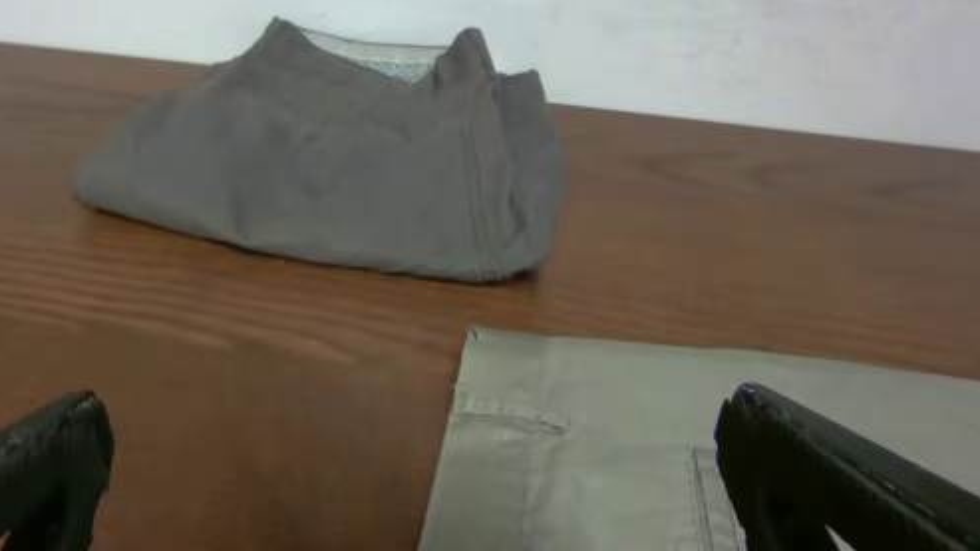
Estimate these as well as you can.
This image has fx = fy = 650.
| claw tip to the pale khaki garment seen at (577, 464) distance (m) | 0.218 |
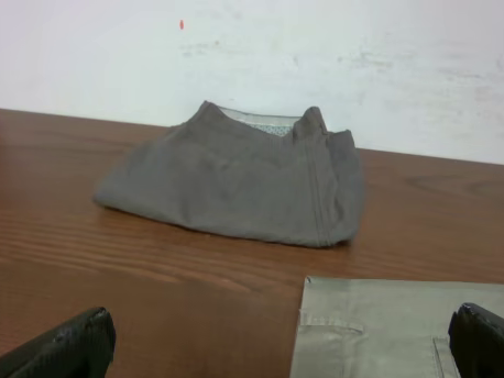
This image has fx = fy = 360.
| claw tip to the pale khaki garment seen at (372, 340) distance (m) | 0.220 |
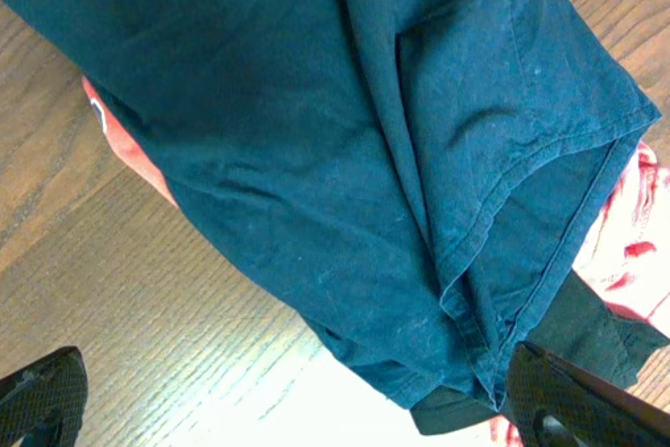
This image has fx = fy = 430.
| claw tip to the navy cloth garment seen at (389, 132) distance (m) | 0.152 |
